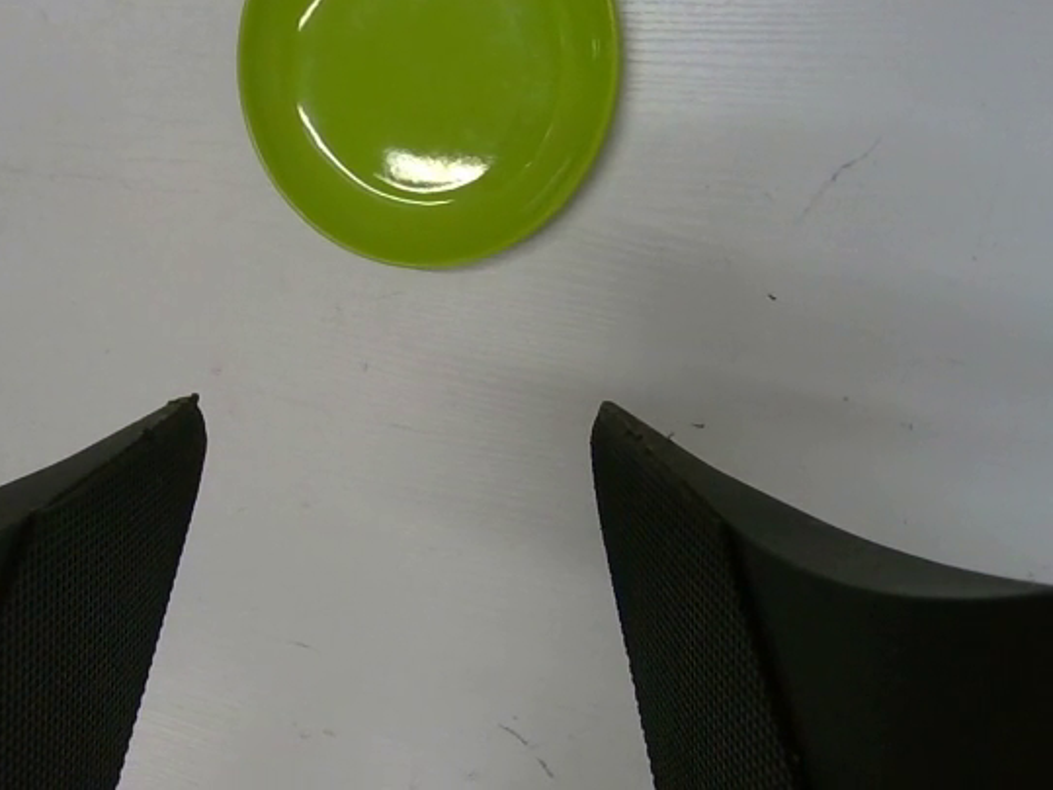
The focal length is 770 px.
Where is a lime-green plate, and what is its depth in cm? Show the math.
Location: (430, 47)
Edge pixels: (239, 59), (618, 59)
Span in pixels = 618 − 239 = 379 px
True span ≈ 15.0 cm
Depth = focal length × true span ÷ span in pixels = 770 × 15.0 ÷ 379 = 30.5 cm
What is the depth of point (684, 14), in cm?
26.8
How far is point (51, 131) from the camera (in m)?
0.365
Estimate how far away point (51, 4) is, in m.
0.349
